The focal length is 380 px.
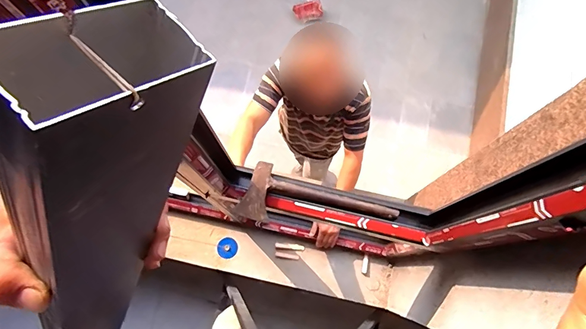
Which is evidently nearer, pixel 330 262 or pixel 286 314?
pixel 330 262

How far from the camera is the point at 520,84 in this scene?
8.245 ft

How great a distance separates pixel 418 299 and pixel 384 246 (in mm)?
363

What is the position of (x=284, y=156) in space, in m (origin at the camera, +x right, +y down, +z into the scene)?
(-0.057, -0.057, 2.724)

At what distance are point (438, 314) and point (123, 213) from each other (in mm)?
954

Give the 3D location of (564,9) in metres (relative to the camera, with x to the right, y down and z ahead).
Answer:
(1.591, -0.906, 2.251)

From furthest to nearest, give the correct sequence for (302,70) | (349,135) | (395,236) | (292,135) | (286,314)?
1. (286,314)
2. (292,135)
3. (349,135)
4. (302,70)
5. (395,236)

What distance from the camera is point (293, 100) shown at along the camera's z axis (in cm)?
146.1

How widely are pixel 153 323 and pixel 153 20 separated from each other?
82.91 inches

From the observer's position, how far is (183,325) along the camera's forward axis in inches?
78.76

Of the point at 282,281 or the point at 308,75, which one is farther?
the point at 282,281

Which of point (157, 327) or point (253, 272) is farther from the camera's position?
point (157, 327)

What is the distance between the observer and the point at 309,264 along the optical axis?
159.8 cm

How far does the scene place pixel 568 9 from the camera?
223.6 cm

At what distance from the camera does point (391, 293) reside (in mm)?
1512

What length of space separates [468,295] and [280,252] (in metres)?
0.866

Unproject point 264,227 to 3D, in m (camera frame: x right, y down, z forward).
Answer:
(-0.116, 0.257, 1.577)

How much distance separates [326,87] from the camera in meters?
1.401

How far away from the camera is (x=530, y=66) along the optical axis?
244.9cm

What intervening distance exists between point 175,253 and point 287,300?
2.580 ft

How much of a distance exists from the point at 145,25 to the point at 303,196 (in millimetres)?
737

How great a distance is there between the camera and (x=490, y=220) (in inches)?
22.84

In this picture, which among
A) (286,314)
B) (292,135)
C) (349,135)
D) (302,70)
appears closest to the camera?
(302,70)
